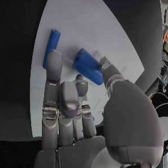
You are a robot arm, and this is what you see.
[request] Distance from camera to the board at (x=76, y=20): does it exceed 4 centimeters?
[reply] yes
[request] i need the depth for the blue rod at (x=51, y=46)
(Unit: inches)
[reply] 4.0 inches
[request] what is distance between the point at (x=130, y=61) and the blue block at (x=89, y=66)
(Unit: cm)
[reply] 16.2 centimeters
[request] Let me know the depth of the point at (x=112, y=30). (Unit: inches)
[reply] 5.2 inches
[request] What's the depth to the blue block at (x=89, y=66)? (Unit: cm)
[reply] 11.9 centimeters
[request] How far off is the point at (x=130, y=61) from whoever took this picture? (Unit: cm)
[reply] 20.4 centimeters
